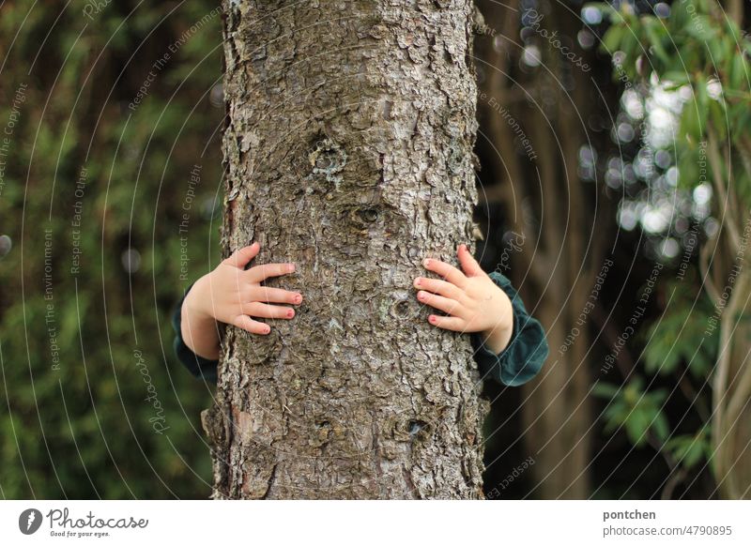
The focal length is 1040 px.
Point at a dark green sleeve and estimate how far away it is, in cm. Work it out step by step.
Location: (517, 347)
Edge pixels: (510, 280), (511, 386)
Size in pixels = √((511 − 510)² + (386 − 280)²) = 106 px
Physical size ≈ 10.5 cm
Distance = focal length × physical size / size in pixels = 1040 × 10.5 / 106 = 103.0 cm
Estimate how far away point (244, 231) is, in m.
0.875
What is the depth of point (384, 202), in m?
0.844
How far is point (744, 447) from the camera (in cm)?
146.3
